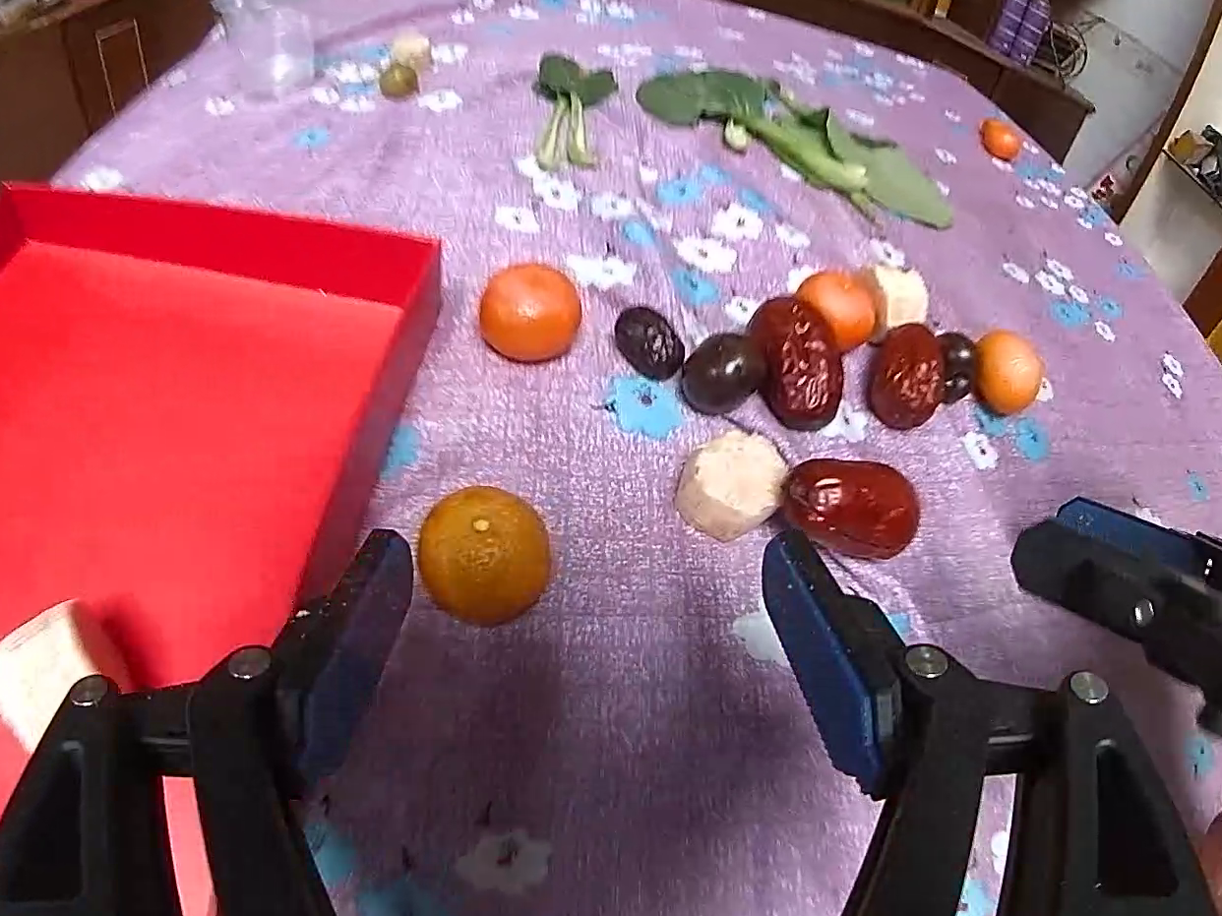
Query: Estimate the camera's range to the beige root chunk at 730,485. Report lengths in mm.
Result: 164
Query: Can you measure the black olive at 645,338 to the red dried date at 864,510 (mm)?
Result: 91
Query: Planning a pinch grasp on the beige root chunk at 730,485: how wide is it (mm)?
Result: 29
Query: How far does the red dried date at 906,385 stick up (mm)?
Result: 24
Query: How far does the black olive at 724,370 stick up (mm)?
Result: 22
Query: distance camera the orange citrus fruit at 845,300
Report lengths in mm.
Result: 217
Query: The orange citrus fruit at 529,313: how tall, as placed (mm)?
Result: 24
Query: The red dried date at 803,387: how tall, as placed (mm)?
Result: 26
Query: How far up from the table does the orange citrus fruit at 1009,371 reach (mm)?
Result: 30
